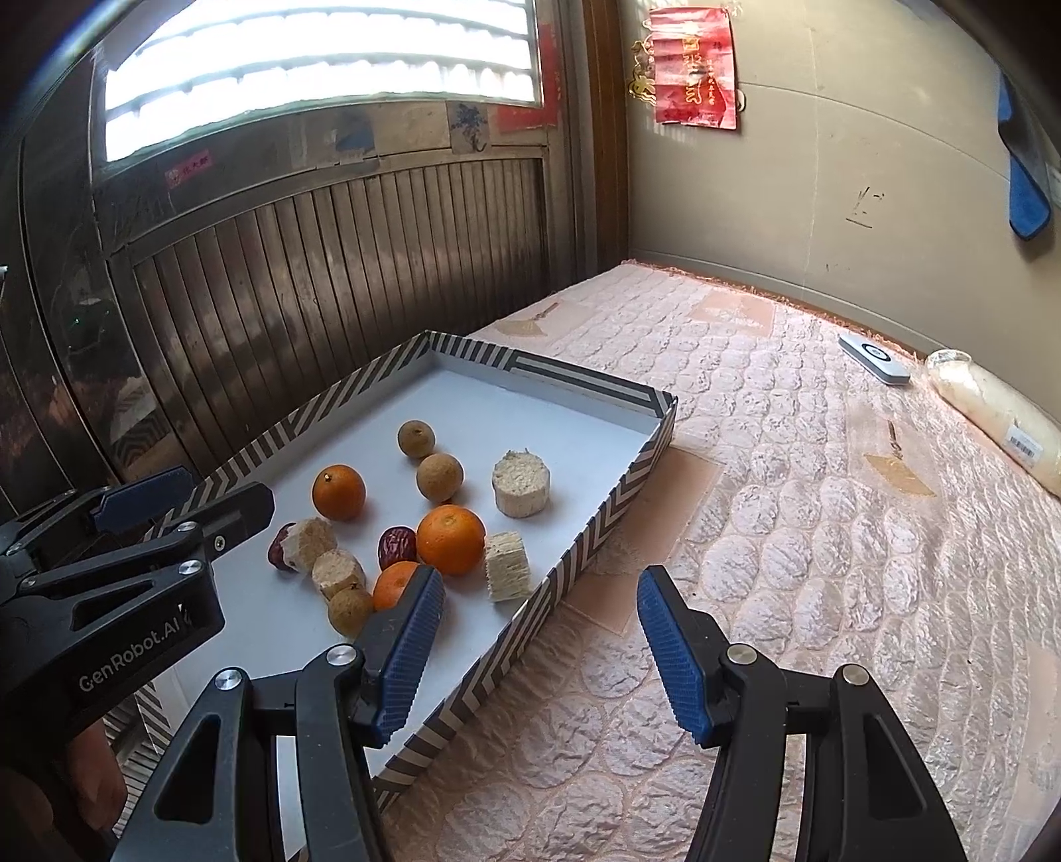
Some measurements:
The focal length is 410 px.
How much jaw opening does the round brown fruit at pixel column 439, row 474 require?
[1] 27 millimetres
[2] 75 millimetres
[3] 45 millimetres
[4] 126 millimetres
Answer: [1]
